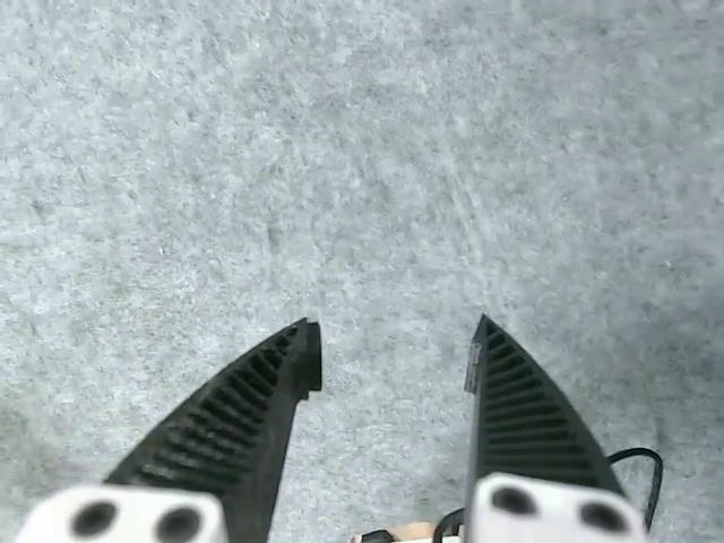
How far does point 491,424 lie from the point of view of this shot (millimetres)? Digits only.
94

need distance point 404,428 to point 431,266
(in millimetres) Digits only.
91

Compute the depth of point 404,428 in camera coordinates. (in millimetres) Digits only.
276

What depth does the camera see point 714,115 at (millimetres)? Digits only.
219

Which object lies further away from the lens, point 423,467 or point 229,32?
point 423,467

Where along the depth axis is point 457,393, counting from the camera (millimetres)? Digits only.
266

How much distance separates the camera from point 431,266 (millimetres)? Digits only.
252

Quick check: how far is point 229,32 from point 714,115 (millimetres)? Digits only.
216

